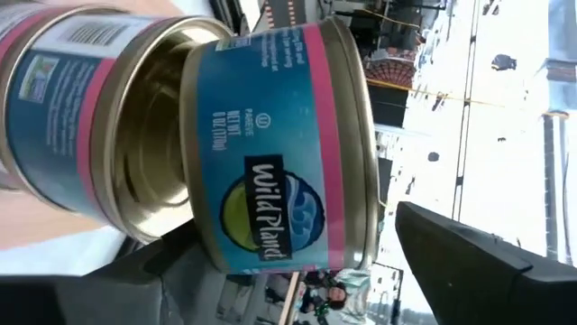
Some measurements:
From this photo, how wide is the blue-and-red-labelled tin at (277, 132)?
Approx. 4.6 cm.
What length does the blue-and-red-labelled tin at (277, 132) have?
Approx. 6.7 cm.
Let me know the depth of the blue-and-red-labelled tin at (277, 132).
Approx. 6.9 cm.
